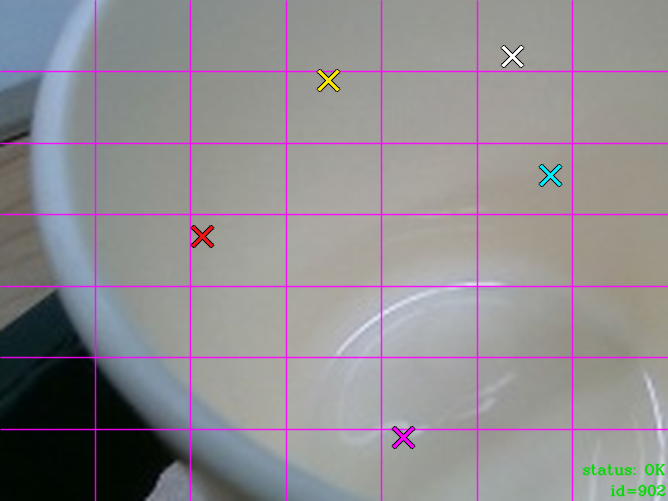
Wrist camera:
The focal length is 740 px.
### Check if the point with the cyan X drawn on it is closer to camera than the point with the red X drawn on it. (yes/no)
no

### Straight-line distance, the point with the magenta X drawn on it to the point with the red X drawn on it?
49 mm

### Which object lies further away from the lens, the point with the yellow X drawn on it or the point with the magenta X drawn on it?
the point with the magenta X drawn on it

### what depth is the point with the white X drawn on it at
102 mm

